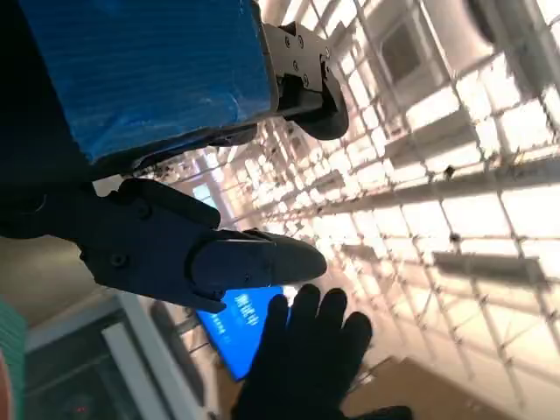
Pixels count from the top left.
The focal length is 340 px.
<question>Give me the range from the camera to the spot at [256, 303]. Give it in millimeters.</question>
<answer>around 1099 mm</answer>
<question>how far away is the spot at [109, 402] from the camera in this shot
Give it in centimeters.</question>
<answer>around 104.7 cm</answer>
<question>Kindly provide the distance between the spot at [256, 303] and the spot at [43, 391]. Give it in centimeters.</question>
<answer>around 67.9 cm</answer>
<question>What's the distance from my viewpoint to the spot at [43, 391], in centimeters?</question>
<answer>around 100.8 cm</answer>
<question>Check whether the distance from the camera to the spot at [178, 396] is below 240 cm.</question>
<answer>yes</answer>
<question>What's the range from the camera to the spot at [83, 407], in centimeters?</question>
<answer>around 103.2 cm</answer>
